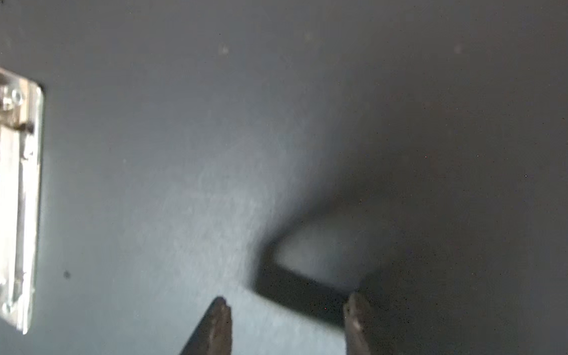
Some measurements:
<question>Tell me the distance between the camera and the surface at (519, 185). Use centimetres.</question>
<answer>Looks like 8.1 cm.</answer>
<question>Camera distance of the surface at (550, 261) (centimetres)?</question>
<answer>Roughly 8.4 cm.</answer>
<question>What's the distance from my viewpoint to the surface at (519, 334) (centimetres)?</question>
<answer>Roughly 9.1 cm from the viewpoint.</answer>
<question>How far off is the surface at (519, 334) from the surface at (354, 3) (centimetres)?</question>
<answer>Roughly 8.9 cm.</answer>
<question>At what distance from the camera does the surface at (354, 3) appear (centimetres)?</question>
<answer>Its depth is about 8.0 cm.</answer>
